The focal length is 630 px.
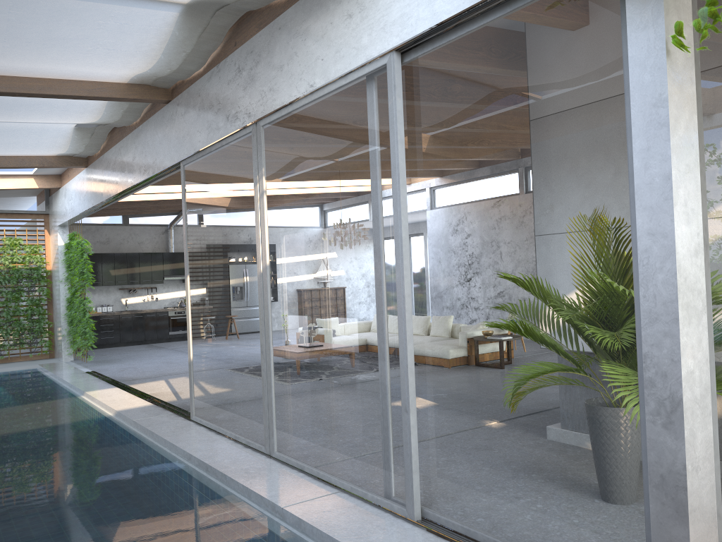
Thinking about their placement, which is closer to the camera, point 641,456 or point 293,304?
point 641,456

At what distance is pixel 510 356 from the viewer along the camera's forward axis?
309cm

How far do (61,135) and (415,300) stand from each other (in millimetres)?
7134

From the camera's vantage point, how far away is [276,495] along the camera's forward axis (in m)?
4.18

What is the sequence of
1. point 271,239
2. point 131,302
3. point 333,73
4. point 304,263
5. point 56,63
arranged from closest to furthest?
point 333,73, point 304,263, point 271,239, point 56,63, point 131,302

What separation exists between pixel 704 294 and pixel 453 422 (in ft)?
4.96

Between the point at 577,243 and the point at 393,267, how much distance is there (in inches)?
47.7

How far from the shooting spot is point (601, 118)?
2.65m

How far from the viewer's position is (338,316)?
4.20m

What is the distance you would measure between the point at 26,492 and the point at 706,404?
14.9 ft

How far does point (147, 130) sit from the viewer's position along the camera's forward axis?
24.7ft

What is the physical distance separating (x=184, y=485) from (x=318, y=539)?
1505 mm

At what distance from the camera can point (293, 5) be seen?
4550mm

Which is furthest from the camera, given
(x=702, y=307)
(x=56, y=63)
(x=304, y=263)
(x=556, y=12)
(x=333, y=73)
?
(x=56, y=63)

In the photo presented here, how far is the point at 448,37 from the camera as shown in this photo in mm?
3378

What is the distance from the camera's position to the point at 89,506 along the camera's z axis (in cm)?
429

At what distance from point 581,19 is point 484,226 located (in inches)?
41.3

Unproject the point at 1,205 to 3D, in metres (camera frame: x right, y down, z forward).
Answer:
(-7.39, -1.36, 12.86)

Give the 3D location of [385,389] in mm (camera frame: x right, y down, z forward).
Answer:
(148, 718, 3801)

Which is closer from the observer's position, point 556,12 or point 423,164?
point 556,12

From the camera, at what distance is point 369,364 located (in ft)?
12.9

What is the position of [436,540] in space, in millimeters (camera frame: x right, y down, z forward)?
(406, 1444, 3347)
